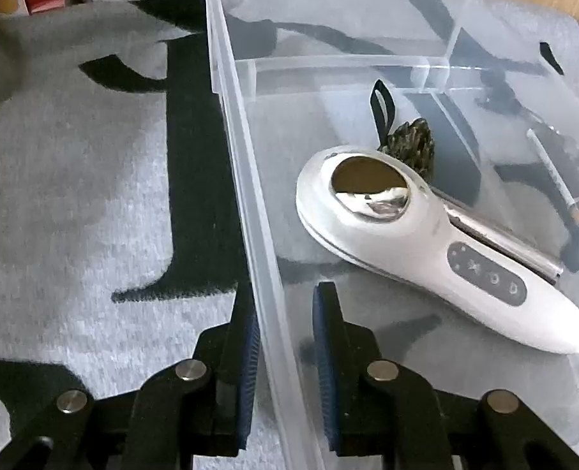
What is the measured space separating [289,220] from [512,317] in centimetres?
10.5

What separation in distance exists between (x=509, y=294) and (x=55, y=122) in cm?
24.7

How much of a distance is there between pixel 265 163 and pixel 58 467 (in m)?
0.16

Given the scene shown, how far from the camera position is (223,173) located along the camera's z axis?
0.610 feet

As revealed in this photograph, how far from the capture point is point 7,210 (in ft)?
0.53

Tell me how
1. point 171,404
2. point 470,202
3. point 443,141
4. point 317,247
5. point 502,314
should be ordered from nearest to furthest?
point 171,404
point 502,314
point 317,247
point 470,202
point 443,141

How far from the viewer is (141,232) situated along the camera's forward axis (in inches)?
6.50

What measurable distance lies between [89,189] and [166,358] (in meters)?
0.09

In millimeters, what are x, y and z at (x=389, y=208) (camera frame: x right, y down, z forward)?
(36, -9, 139)

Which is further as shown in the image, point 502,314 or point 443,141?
point 443,141

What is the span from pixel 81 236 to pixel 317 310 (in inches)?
4.54

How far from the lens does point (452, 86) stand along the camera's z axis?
0.764 ft

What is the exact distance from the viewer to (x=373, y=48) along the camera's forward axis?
211mm

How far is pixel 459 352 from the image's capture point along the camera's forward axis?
5.83 inches

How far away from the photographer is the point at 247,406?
0.254 ft

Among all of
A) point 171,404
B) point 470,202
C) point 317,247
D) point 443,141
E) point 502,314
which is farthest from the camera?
point 443,141

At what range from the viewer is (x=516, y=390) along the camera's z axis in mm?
139

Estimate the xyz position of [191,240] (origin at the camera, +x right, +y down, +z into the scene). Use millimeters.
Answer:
(-42, 3, 166)

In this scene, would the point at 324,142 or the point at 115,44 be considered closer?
the point at 324,142

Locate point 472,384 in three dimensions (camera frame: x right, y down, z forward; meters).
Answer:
(0.074, 0.063, 0.141)

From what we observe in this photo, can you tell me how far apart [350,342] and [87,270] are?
11.8cm

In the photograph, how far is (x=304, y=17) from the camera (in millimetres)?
185
